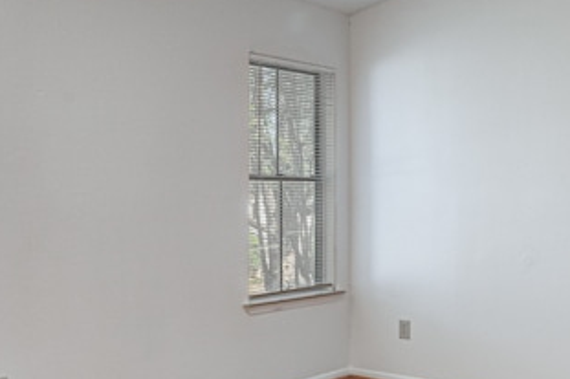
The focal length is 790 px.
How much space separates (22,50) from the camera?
3.48 meters

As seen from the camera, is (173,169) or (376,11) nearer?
(173,169)

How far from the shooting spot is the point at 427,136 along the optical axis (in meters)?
5.19

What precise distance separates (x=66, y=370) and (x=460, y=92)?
2.93 meters

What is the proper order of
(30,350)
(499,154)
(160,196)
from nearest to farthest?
(30,350) < (160,196) < (499,154)

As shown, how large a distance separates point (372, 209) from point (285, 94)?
102cm

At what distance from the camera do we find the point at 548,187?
15.5 ft

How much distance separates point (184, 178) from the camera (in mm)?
4294

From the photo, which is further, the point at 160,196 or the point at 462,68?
the point at 462,68

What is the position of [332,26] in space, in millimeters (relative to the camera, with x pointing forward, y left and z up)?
(5389, -319, 1110)

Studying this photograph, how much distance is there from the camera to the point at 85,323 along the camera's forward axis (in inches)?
148

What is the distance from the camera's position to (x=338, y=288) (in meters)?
5.45

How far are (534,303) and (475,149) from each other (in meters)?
0.98

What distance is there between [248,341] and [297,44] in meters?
1.89

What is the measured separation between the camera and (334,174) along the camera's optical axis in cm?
542

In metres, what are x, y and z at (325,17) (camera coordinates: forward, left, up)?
(5.32, -0.27, 1.16)

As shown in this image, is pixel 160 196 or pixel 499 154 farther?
pixel 499 154

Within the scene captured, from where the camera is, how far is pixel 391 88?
537 cm

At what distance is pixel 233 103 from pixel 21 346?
1878 millimetres

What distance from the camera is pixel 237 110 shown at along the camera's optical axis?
4.63m

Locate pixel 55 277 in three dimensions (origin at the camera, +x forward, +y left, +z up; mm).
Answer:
(3621, 1068, -410)

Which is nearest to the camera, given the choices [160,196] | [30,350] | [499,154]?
[30,350]

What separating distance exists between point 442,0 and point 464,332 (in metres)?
2.10
